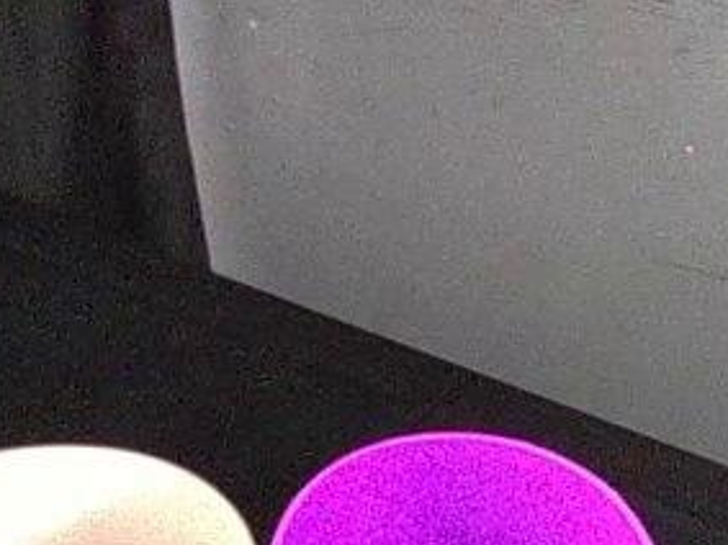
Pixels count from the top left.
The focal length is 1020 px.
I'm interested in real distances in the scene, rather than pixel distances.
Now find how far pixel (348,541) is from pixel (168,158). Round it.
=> Roughly 31 inches
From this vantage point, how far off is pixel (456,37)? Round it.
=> Roughly 32 inches
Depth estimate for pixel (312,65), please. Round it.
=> Roughly 35 inches
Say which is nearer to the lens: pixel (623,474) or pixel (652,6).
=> Pixel (623,474)
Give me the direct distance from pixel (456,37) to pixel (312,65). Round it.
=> Roughly 6 inches
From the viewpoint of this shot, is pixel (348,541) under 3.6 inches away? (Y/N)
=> N
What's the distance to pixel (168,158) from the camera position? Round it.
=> Roughly 36 inches
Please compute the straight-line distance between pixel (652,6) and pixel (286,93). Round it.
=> Roughly 14 inches
